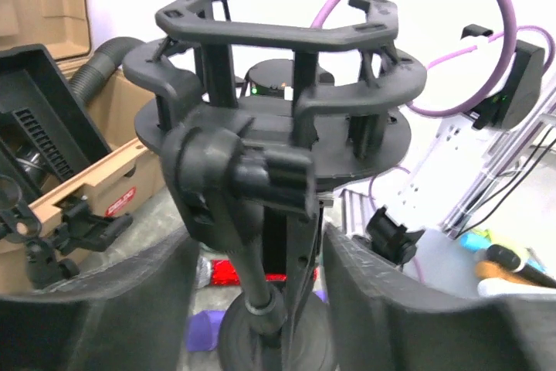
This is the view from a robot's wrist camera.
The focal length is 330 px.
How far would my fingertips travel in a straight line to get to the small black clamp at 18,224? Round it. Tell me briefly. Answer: Right now, the small black clamp at 18,224 is 24 cm from the gripper tips.
